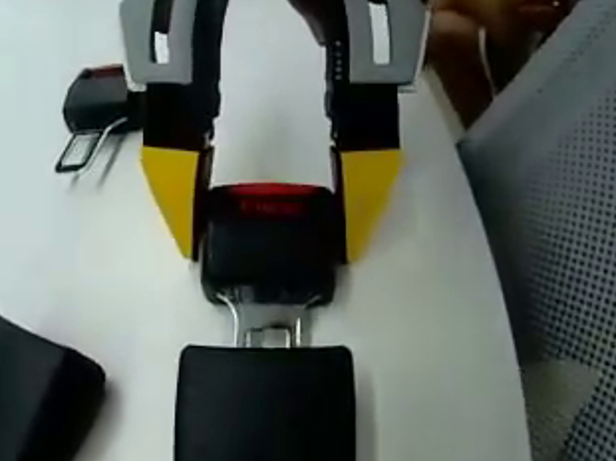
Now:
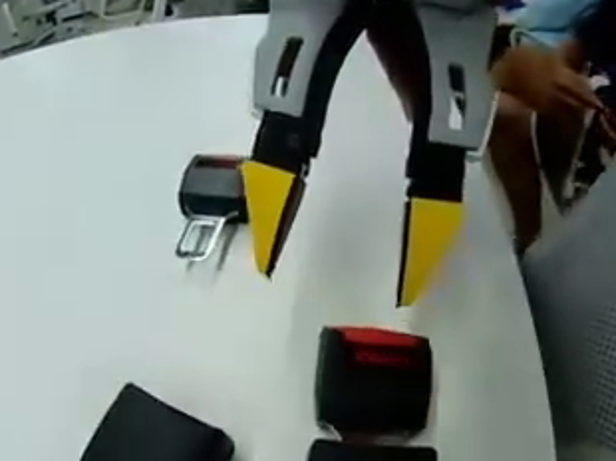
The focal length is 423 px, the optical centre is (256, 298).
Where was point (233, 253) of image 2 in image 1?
[120, 165]
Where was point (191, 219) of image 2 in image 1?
[76, 134]
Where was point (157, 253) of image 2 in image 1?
[41, 174]
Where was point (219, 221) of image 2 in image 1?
[104, 130]
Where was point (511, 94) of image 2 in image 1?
[454, 11]
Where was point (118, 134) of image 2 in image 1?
[19, 73]
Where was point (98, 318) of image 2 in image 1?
out of view
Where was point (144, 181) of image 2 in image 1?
[37, 112]
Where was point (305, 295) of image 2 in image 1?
hidden
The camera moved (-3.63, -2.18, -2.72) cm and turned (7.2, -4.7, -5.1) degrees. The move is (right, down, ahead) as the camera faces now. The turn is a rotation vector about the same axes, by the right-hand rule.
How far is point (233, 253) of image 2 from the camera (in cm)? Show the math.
In image 1: (120, 165)
Lens distortion: too large to triangulate
Estimated depth ≈ 24.9 cm
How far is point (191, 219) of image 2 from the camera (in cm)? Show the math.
In image 1: (76, 134)
Lens distortion: too large to triangulate
Estimated depth ≈ 26.5 cm
